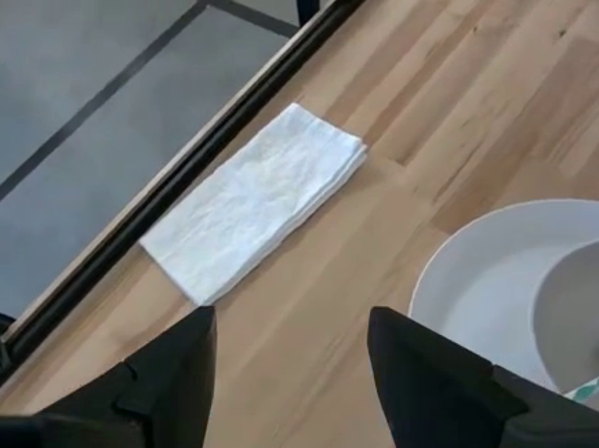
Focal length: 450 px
approach-axis distance from fingertips to the plate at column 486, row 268: 27.1 cm
approach-axis distance from fingertips to the white napkin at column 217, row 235: 34.2 cm
the white napkin lateral offset from jaws: 5.7 cm left
the plate L/R of the gripper: right
